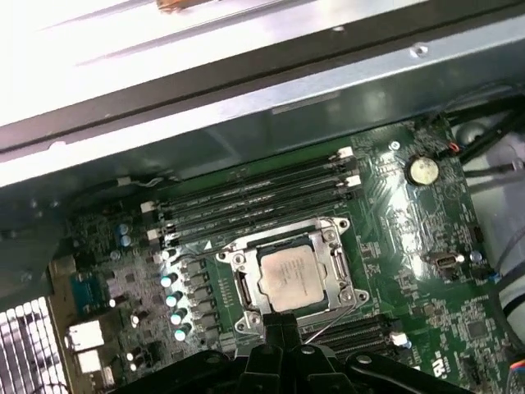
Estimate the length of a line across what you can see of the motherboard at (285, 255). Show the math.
Actual size ≈ 29.9 cm
Edge pixels: (74, 255), (484, 256)
Size in pixels = √((484 − 74)² + (256 − 255)²) = 410 px
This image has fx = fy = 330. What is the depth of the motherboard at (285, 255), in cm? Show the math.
Distance = focal length × actual size / size in pixels = 330 × 29.9 / 410 = 24.1 cm
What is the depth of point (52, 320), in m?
0.22
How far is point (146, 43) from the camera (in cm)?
27.7
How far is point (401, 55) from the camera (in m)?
0.10
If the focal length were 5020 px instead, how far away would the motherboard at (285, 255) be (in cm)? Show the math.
Distance = focal length × actual size / size in pixels = 5020 × 29.9 / 410 = 366.1 cm
